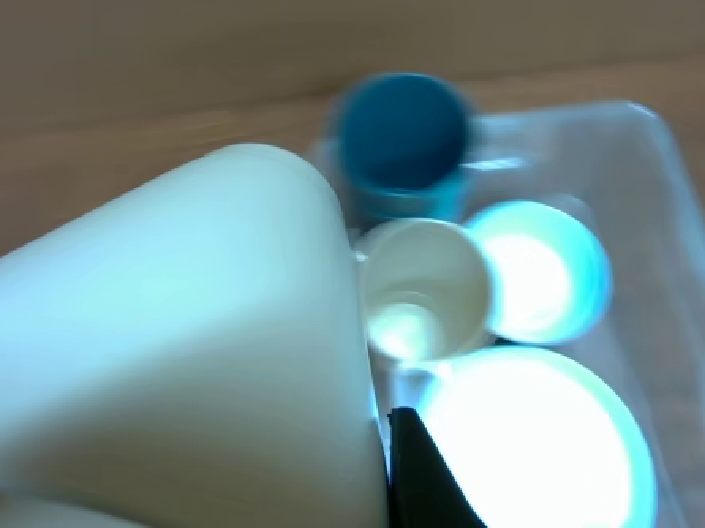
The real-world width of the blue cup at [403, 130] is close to 9 cm.
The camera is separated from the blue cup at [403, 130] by 36 cm.
